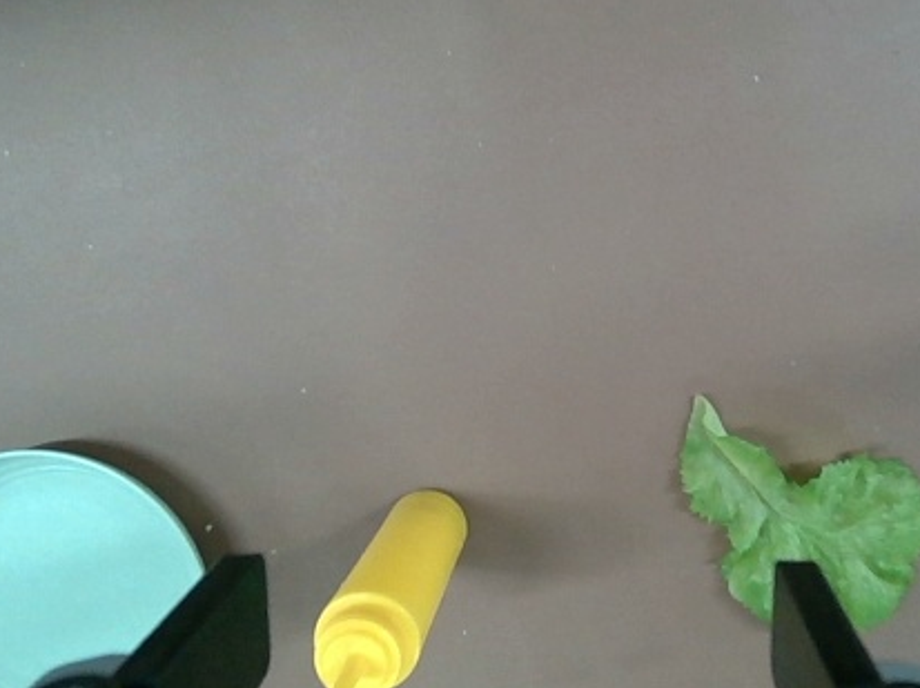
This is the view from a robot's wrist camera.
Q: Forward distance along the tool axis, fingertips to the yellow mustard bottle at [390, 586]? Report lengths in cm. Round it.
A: 22 cm
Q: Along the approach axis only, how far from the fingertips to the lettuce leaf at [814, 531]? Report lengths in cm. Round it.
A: 33 cm
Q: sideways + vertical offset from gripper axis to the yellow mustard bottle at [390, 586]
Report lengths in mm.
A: 77 mm left, 114 mm down
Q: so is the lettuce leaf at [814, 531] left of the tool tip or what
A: No
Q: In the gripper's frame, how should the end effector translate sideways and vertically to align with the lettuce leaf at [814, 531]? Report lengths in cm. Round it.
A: 15 cm right, 13 cm down
